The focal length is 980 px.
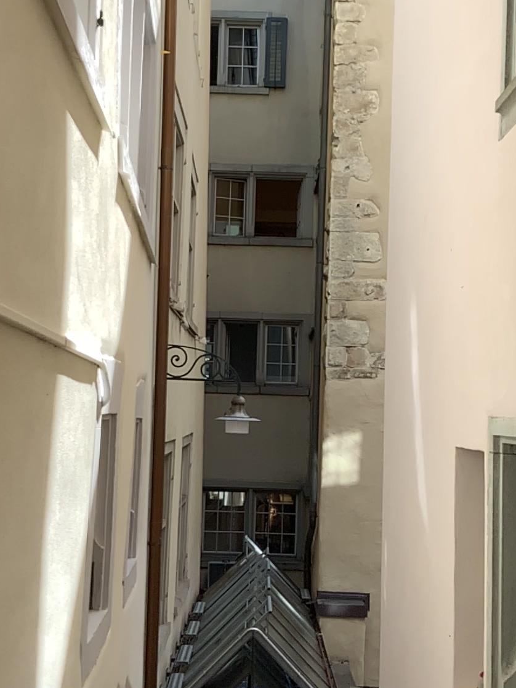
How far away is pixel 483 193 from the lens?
4.30m

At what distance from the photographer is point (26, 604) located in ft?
9.34

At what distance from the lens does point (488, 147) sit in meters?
4.25

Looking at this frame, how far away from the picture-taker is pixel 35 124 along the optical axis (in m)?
2.68

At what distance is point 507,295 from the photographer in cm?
387

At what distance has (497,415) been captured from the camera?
3.95 meters

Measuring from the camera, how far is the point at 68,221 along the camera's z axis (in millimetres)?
3130

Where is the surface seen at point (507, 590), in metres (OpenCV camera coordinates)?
(0.98, 0.97, 3.86)

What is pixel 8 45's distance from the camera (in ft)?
7.61

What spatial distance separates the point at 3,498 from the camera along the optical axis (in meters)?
2.47

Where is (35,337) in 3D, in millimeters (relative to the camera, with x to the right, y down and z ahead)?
(-613, -19, 2715)
